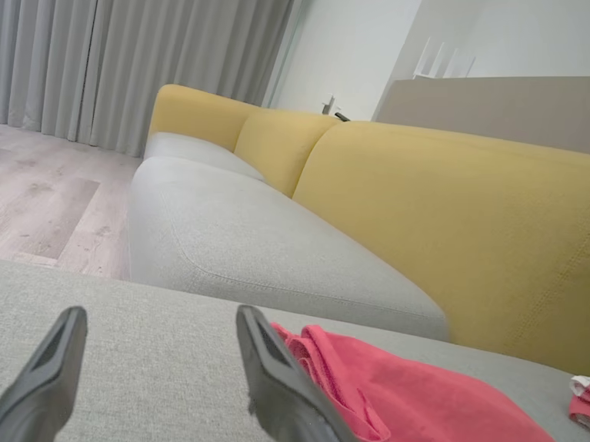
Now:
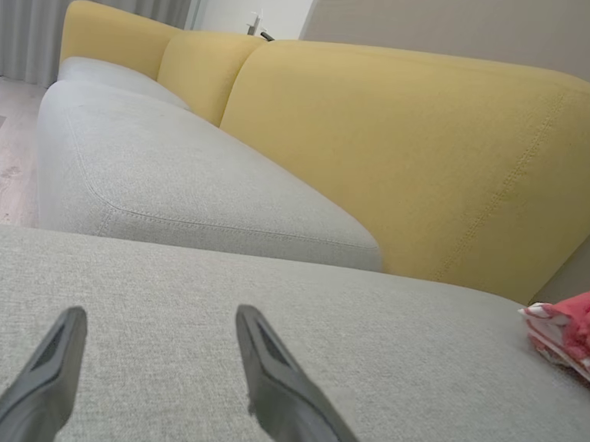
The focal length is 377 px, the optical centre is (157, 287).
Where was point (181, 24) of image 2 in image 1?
[259, 101]
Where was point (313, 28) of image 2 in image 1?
[386, 109]
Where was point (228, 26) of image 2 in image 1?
[303, 105]
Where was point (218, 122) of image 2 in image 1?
[291, 194]
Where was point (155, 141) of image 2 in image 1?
[236, 214]
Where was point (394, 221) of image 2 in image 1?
[461, 294]
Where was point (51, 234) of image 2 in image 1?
[163, 290]
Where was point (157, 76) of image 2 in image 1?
[234, 148]
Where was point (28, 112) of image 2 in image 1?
[118, 179]
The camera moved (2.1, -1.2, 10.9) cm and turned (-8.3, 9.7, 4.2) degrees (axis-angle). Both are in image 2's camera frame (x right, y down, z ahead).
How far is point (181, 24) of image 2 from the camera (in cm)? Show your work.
Same point in image 1: (259, 101)
Lens distortion: too large to triangulate
Depth by eye: about 306.6 cm
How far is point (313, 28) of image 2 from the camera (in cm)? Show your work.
Same point in image 1: (386, 109)
Lens distortion: too large to triangulate
Depth by eye: about 149.2 cm
